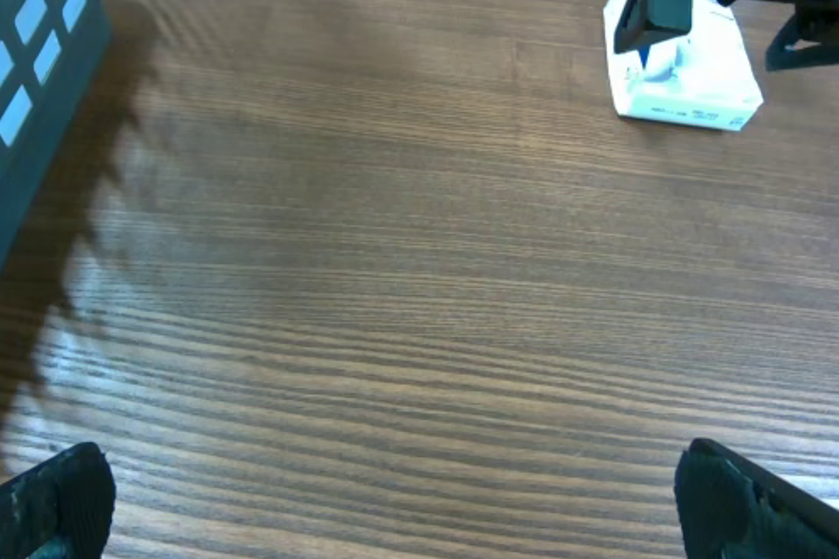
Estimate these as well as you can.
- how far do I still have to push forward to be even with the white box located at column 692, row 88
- 26.5 centimeters
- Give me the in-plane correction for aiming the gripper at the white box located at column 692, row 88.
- 17.1 centimeters right / 3.1 centimeters up
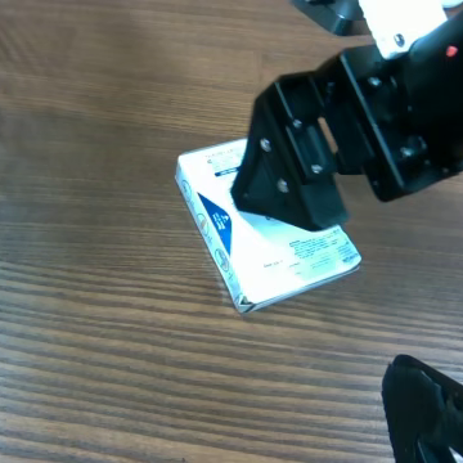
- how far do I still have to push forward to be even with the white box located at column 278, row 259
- 14.3 centimeters
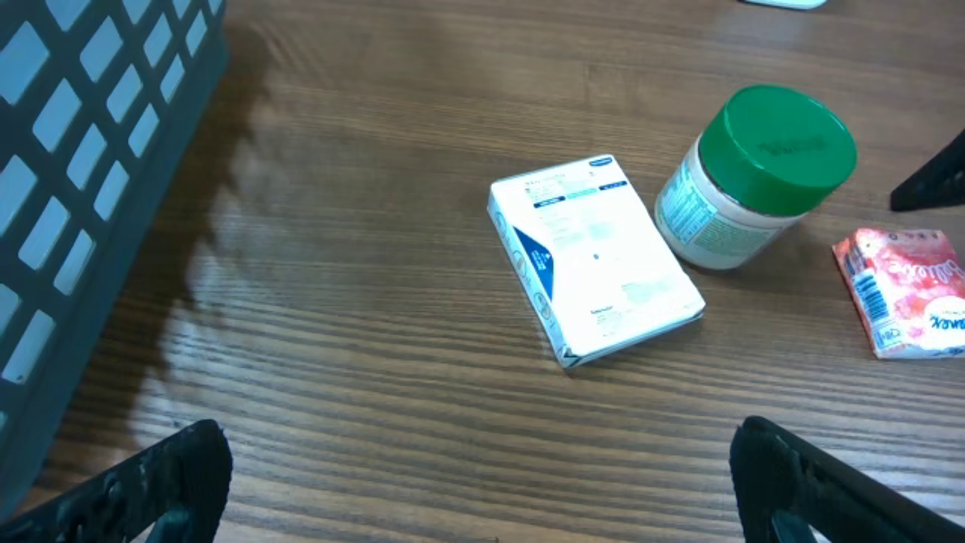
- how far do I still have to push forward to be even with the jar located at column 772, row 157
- 15.6 centimeters
